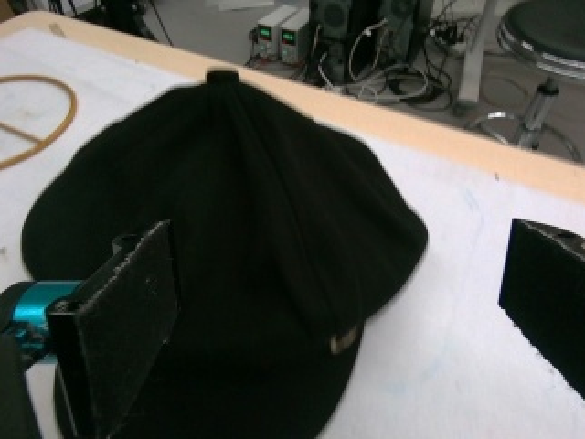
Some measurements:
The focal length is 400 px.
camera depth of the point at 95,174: 220 mm
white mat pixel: 459,348
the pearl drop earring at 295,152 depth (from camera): Not visible
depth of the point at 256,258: 179 mm
